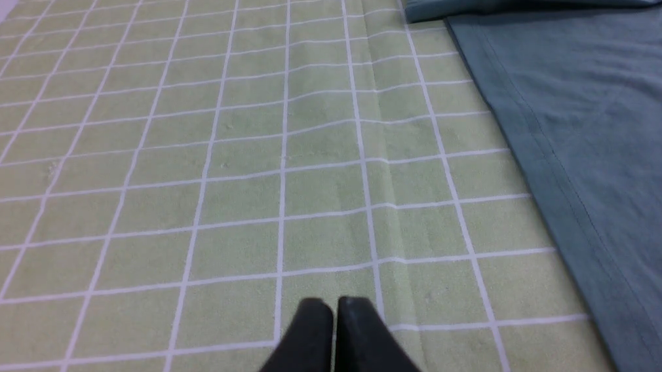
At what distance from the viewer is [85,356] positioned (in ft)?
0.88

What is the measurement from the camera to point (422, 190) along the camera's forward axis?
1.079 ft

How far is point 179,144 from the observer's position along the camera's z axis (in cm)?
38.5

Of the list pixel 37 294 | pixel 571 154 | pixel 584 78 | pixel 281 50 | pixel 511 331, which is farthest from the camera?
pixel 281 50

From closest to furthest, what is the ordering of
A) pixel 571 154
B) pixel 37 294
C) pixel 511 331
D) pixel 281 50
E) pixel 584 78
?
pixel 511 331 → pixel 37 294 → pixel 571 154 → pixel 584 78 → pixel 281 50

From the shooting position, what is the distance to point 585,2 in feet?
1.48

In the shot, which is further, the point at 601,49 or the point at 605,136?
the point at 601,49

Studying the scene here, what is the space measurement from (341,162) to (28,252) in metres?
0.18

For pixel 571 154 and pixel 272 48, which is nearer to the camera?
pixel 571 154

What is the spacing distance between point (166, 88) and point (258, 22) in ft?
0.38

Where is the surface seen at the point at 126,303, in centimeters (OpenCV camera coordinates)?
(-10.0, 5.8, 28.9)

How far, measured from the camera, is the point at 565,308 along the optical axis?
262 mm

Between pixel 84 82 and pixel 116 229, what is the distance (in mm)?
184

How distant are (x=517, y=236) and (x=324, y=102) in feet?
0.55

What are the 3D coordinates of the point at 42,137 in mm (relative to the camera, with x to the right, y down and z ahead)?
(-198, -33, 407)

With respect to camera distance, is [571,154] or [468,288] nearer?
[468,288]

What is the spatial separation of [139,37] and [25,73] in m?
0.10

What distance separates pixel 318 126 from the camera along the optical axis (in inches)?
15.18

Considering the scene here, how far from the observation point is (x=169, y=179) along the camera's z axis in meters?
0.36

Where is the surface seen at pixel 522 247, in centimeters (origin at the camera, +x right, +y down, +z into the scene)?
(9.4, 3.0, 29.1)

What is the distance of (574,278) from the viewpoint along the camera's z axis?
274mm

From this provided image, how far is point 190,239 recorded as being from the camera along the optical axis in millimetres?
318

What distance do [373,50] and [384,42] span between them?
0.048 ft
